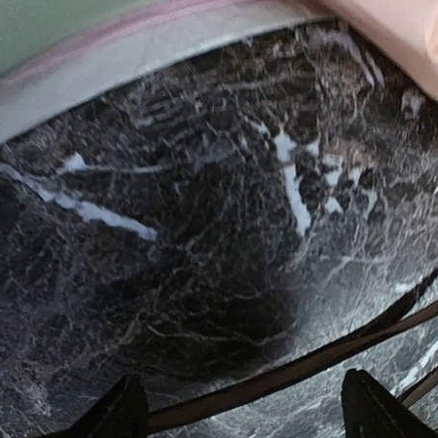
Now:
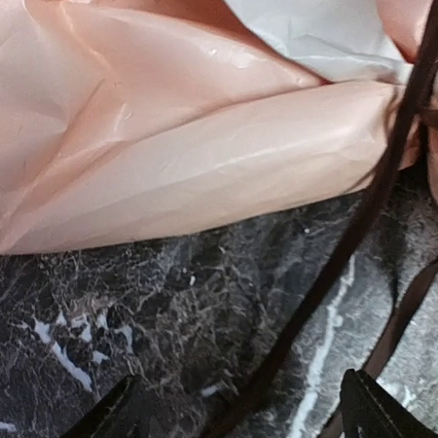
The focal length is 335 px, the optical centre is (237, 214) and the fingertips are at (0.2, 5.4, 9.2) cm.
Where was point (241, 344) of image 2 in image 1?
out of view
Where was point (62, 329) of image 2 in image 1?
[310, 158]
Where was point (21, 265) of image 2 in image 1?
[293, 72]
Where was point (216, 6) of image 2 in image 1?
out of view
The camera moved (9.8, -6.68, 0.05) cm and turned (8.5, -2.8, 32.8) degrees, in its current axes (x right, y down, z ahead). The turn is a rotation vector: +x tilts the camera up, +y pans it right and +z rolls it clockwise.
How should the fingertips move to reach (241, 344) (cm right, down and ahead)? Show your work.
Match in image 1: out of view, so can't triangulate
Depth by eye: about 12.6 cm
Right of the camera: about 0.1 cm
Down from the camera: about 5.2 cm
From the fingertips = (right, down, depth) - fingertips = (0.1, 5.2, 12.6) - (0.2, 5.4, 9.2) = (-0.1, -0.2, 3.4) cm
Between the fingers? no
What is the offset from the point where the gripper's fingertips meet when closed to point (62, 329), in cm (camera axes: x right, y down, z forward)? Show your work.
Match in image 1: (310, 158)
Lens distortion: too large to triangulate
Depth by eye: about 12.5 cm
Right of the camera: about -7.6 cm
Down from the camera: about 5.0 cm
From the fingertips = (right, down, depth) - fingertips = (-7.6, 5.0, 12.5) - (0.2, 5.4, 9.2) = (-7.8, -0.4, 3.3) cm
Between the fingers? no
